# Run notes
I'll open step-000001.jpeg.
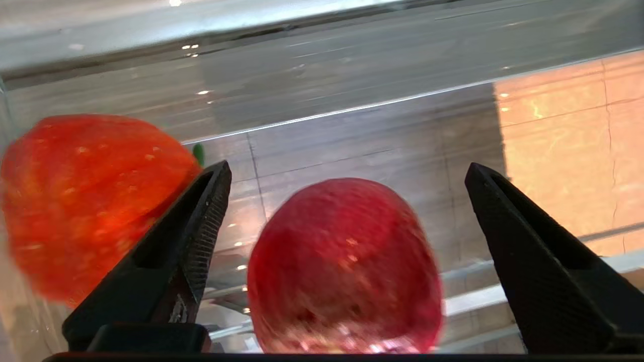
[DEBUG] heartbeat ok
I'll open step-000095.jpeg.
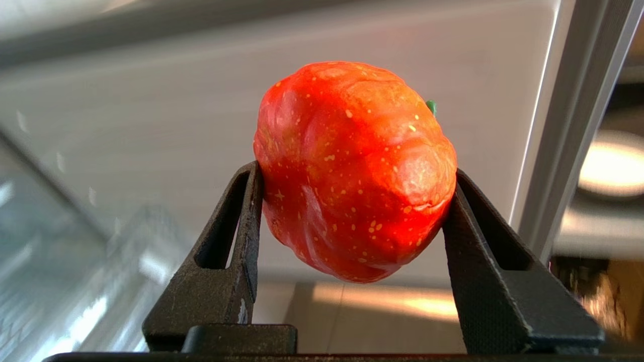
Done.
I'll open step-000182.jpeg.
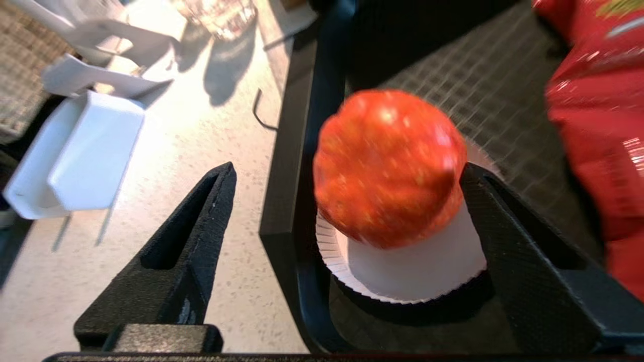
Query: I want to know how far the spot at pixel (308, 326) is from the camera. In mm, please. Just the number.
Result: 197
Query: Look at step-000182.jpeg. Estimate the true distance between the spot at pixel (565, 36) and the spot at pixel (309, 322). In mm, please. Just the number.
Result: 233
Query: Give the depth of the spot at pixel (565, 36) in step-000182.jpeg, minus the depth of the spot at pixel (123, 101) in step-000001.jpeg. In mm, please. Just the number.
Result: -29
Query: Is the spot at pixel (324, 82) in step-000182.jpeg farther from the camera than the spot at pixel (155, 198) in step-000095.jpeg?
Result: No
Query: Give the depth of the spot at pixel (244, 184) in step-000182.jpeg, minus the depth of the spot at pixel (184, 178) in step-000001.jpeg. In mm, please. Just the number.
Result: 178
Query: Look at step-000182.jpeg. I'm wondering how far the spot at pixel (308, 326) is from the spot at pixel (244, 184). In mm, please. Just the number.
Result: 142
